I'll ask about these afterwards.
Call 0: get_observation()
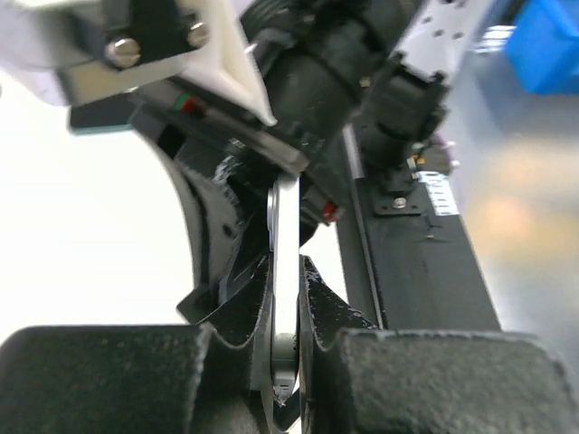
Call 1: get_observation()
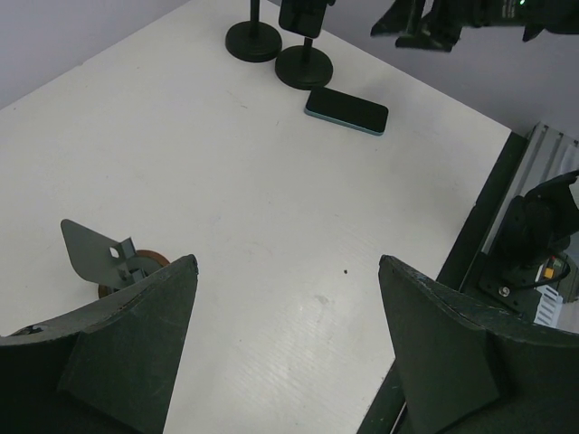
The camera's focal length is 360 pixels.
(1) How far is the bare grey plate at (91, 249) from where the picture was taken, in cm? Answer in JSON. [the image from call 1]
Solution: {"value_cm": 34.5}
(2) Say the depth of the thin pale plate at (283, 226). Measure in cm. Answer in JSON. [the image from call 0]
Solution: {"value_cm": 10.0}
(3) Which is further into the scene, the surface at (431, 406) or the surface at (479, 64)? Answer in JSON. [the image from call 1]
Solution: {"value": "surface at (479, 64)"}
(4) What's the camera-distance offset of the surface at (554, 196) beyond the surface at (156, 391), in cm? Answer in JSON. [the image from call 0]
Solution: {"value_cm": 46.8}
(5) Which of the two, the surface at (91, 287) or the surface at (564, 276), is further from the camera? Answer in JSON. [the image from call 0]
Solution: {"value": "surface at (564, 276)"}
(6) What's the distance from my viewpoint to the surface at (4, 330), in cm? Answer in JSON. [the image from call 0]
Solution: {"value_cm": 33.8}
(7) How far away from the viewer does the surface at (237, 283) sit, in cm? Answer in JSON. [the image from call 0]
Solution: {"value_cm": 17.9}
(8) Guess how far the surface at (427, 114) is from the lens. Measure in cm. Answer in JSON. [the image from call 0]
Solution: {"value_cm": 37.9}
